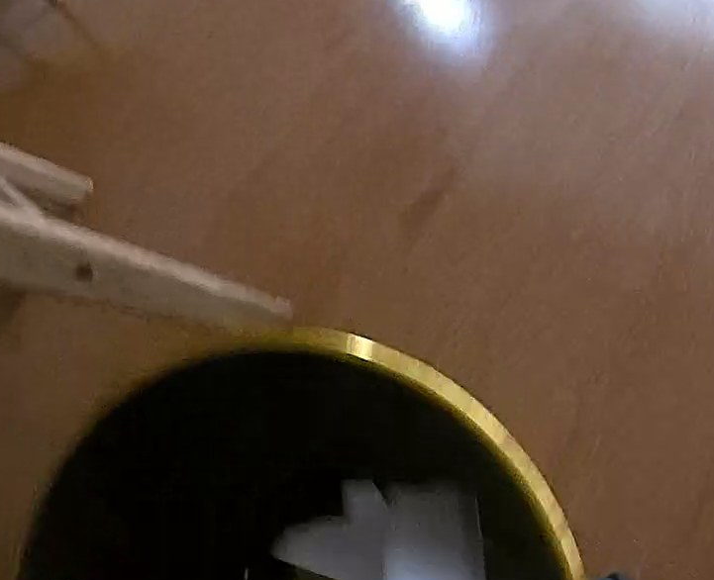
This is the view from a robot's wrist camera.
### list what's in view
A round black object with a shiny yellow rim, some whitish shapes within it, pale wooden pieces, and a brown surface.

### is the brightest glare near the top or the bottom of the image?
near the top

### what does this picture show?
A slightly blurry close view of a brown surface with a dark round object edged in shiny yellow at the bottom and pale wooden pieces coming in from the left.

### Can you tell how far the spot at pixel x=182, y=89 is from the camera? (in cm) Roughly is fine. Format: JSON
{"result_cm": 77}

